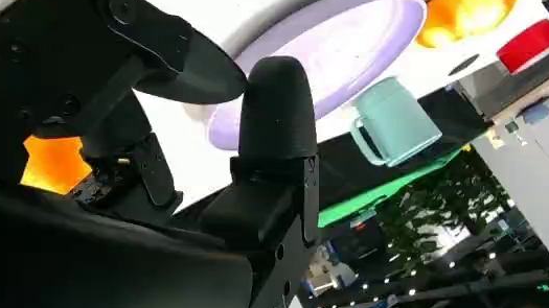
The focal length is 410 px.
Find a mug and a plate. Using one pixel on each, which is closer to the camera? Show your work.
Mug: at (389, 126), depth: about 50.3 cm
Plate: at (342, 49), depth: about 34.9 cm
Depths: 34.9 < 50.3
Closer: plate
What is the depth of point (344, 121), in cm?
61.9
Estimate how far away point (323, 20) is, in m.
0.233
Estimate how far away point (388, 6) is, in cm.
30.6
